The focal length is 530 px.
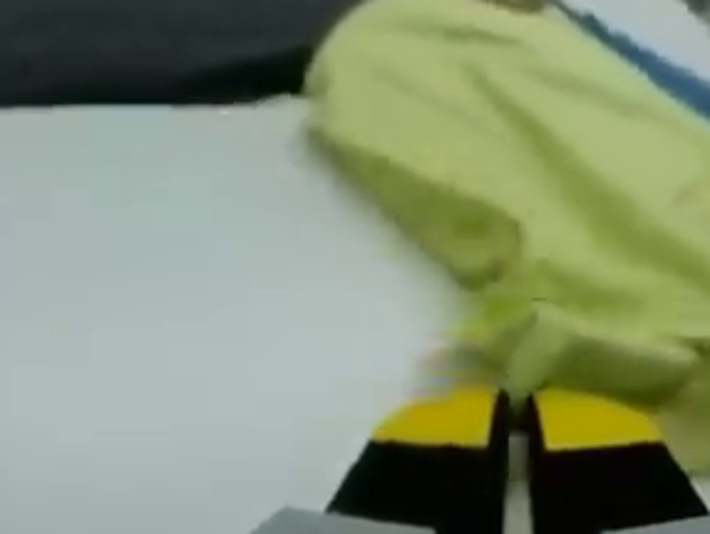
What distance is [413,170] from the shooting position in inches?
7.34

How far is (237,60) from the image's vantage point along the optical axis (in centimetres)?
20.3

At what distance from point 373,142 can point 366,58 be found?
0.220 ft

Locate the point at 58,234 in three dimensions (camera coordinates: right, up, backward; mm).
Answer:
(-92, 5, -143)

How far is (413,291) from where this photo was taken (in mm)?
173

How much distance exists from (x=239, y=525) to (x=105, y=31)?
192mm

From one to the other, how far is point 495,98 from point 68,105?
20.5 cm

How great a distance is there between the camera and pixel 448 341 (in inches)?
6.53

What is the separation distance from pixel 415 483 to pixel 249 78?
174 millimetres

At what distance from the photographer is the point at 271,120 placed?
200 mm

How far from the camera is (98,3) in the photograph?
20.2cm

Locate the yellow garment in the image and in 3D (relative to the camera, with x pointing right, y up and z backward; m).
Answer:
(564,204), at (0.092, 0.026, -0.218)

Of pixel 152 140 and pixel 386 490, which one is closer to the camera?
pixel 386 490

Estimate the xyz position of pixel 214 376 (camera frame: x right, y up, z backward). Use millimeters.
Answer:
(-39, -30, -138)

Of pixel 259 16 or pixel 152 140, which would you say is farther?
pixel 259 16

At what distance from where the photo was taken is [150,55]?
0.194 meters

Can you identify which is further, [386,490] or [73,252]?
[73,252]

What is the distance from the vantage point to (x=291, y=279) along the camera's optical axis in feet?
0.535
